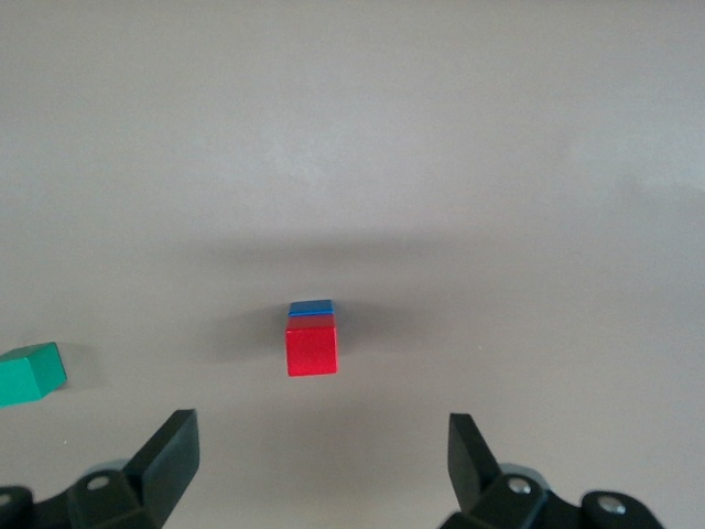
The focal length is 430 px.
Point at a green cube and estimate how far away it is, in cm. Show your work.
Position in the image: (33, 371)
Edge pixels: (23, 347), (34, 399)
Apparent size = √((34 - 23)² + (399 - 347)²) = 53 px
Real size ≈ 6.0 cm
Distance from the camera = focal length · real size / apparent size = 430 · 6.0 / 53 = 48.7 cm
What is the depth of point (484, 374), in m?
0.543
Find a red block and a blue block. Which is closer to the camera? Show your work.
Red block: pixel (312, 341), depth ≈ 41.4 cm
Blue block: pixel (316, 308), depth ≈ 47.9 cm
Depths: 41.4 < 47.9
Closer to the camera: red block
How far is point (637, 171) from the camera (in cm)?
51.7
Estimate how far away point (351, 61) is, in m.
0.468
